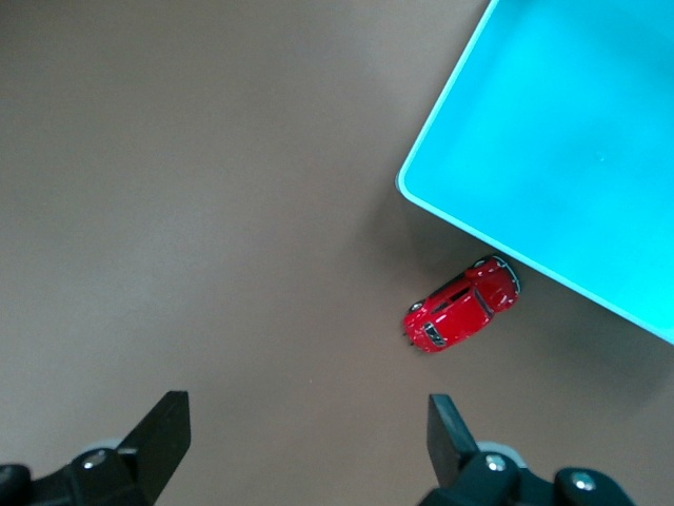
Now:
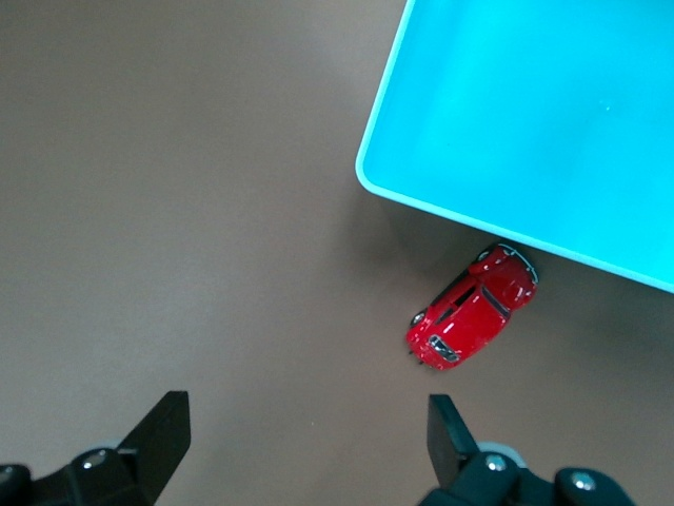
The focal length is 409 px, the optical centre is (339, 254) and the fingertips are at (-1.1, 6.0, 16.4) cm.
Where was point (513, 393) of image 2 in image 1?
[483, 381]
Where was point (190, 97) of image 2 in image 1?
[254, 85]
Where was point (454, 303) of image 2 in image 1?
[449, 298]
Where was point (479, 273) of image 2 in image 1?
[474, 277]
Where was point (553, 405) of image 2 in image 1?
[515, 396]
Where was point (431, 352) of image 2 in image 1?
[423, 336]
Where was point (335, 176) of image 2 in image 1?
[368, 175]
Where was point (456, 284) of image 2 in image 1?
[453, 283]
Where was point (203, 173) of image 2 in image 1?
[254, 153]
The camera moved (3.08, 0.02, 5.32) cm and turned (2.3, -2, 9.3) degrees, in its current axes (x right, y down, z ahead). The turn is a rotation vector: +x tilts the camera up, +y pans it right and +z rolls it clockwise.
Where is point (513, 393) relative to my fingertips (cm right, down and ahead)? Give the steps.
Match in image 1: (483, 381)
Lens distortion: small
Without the rotation = (483, 381) rotated by (-2.3, 2, -9.3) degrees = (522, 374)
Parallax in y = 374 - 393 = -19 px
Pixels from centre = 374 - 254 = 120 px
Depth = (focal length · move down - pixels from centre · move ahead) / parallax = (409 · 0.02 - 120 · 5.32) / (-19) = (8.18 - 638.4) / (-19) = -630.22 / (-19) = 33.2 cm
Right of the camera = (x - centre x) · depth / focal length = (513 - 339) · 33.2 / 409 = 14.1 cm
Down from the camera = (y - centre y) · depth / focal length = (393 - 254) · 33.2 / 409 = 11.3 cm
Offset = (right, down, depth) - fingertips = (14.1, 11.3, 33.2) - (-1.1, 6.0, 16.4) = (15.2, 5.3, 16.8) cm
Would closing now pinch that exact spot? no
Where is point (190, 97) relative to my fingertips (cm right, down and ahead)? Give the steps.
Match in image 1: (254, 85)
Lens distortion: small
Without the rotation = (254, 85) rotated by (-2.3, 2, -9.3) degrees = (246, 119)
Parallax in x = 246 - 190 = 56 px
Pixels from centre = 246 - 339 = -93 px
Depth = (focal length · move right - pixels from centre · move ahead) / parallax = (409 · 3.08 - (-93) · 5.32) / 56 = (1259.72 - (-494.76)) / 56 = 1754.48 / 56 = 31.3 cm
Right of the camera ≈ -11.6 cm
Down from the camera ≈ -12.2 cm
Offset = (right, down, depth) - fingertips = (-11.6, -12.2, 31.3) - (-1.1, 6.0, 16.4) = (-10.5, -18.2, 14.9) cm
Would closing now pinch that exact spot? no
